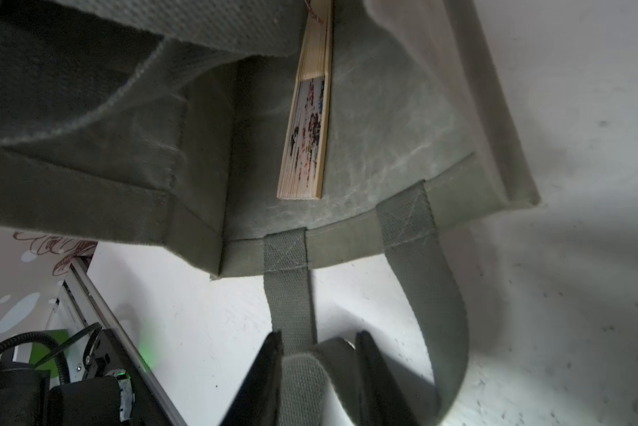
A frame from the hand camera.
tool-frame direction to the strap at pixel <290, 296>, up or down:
down
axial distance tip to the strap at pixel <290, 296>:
0.099 m
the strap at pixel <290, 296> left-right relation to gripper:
left
